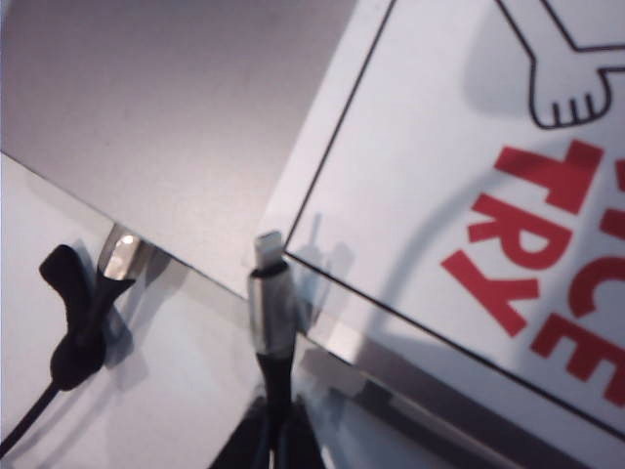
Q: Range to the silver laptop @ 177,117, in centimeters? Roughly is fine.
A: 12 cm
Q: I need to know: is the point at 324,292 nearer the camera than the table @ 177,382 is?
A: yep
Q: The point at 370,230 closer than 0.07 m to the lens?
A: nope
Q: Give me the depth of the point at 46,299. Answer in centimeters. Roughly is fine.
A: 16 cm
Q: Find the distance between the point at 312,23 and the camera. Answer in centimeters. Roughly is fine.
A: 10 cm
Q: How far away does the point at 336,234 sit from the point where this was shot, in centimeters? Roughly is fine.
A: 10 cm
